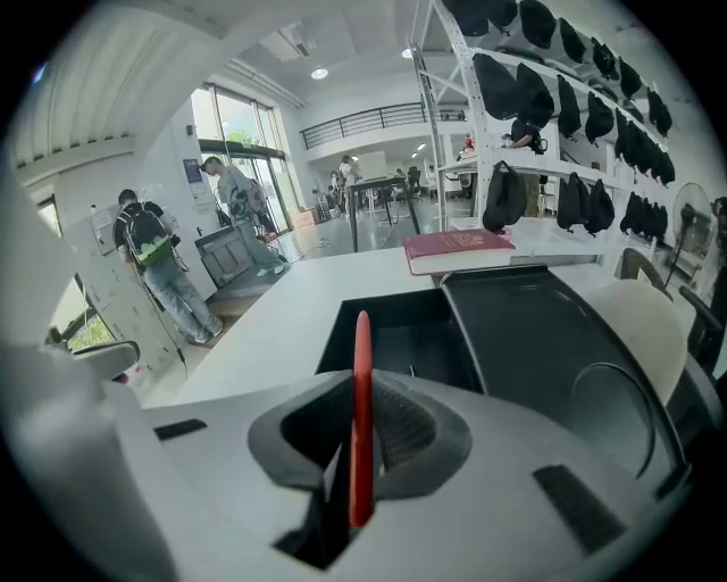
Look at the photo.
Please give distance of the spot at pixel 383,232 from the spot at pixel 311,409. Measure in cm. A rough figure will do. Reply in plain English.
roughly 260 cm
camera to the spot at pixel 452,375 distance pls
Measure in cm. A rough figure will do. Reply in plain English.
That's 15 cm.
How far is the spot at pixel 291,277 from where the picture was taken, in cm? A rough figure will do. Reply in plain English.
The depth is 47 cm.
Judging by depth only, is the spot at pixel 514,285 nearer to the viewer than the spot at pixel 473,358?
Nope
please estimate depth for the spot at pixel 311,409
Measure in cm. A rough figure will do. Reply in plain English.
6 cm.
